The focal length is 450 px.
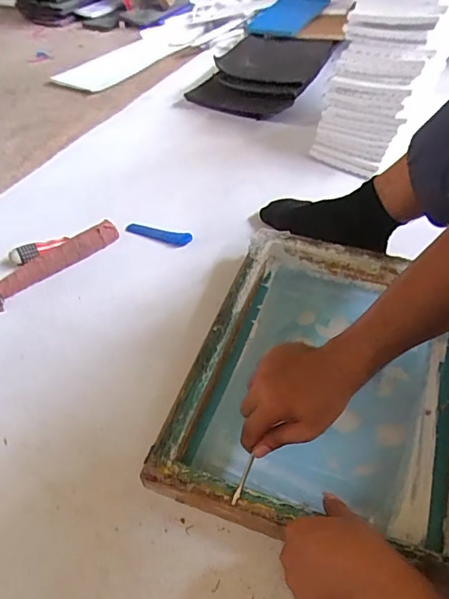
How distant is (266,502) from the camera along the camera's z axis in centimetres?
43.4

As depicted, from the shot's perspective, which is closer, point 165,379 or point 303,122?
point 165,379

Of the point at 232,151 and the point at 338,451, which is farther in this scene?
the point at 232,151

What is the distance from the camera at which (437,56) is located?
2.791 ft

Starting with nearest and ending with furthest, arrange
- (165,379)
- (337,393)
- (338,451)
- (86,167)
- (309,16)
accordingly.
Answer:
(337,393) < (338,451) < (165,379) < (86,167) < (309,16)

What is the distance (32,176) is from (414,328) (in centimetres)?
82.8

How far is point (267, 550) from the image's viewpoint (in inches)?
16.85

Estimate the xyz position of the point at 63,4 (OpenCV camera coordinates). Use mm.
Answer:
(-523, -900, 1644)

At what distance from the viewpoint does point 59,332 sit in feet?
2.230

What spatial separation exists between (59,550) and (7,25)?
1.727 metres

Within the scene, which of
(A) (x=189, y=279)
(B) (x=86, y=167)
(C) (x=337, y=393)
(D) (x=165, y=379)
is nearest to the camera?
(C) (x=337, y=393)

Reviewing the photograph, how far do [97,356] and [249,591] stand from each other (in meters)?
0.394

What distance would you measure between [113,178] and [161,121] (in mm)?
225

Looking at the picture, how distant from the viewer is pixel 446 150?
1.944 feet

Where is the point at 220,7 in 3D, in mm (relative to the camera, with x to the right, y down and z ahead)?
(-21, -889, 1662)

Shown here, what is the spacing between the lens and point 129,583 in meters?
0.400

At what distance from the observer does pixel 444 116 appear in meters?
0.605

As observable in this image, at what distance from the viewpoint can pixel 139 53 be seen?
1542 mm

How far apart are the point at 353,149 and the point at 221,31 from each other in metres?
0.743

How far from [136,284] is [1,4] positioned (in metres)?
1.459

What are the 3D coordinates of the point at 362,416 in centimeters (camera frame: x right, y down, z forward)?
(17.3, 15.5, 55.0)

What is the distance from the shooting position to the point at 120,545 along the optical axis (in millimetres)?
429
